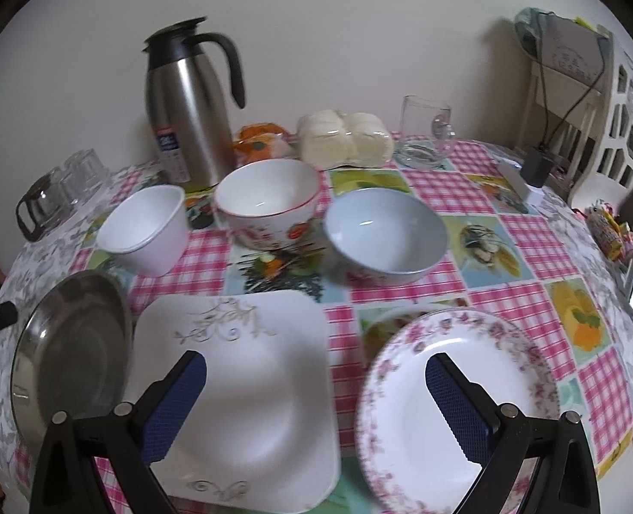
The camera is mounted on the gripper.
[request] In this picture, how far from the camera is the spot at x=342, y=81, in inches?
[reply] 18.4 in.
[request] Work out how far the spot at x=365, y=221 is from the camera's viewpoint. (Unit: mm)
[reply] 273 mm.
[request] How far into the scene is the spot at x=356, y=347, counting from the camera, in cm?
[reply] 20.8 cm.
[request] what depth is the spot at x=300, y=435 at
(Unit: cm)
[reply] 15.0 cm.
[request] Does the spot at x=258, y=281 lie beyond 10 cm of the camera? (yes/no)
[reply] Yes.
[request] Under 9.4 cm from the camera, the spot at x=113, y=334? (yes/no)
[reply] No.
